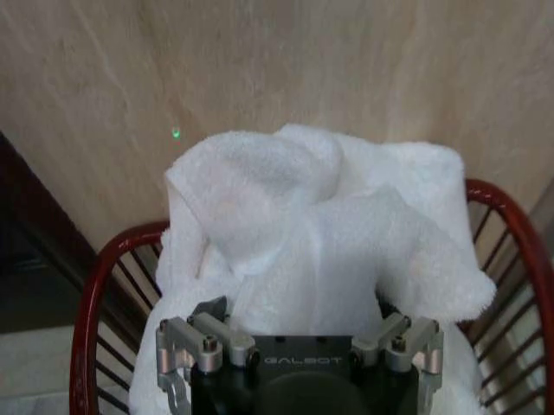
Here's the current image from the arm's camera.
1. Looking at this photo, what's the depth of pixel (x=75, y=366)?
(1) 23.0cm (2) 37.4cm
1
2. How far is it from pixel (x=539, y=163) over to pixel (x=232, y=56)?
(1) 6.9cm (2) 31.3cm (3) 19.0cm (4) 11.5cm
2
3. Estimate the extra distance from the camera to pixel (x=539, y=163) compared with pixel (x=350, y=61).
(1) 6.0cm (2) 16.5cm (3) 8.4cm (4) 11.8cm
1
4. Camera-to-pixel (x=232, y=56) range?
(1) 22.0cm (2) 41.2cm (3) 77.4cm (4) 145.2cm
1
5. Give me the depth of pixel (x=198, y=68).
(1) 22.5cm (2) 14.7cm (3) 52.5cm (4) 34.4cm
1
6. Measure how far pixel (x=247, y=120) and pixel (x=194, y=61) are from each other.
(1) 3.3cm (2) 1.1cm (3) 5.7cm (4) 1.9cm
3
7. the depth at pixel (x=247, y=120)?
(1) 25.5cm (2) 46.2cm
1
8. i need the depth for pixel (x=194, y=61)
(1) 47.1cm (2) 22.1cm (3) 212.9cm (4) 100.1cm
2
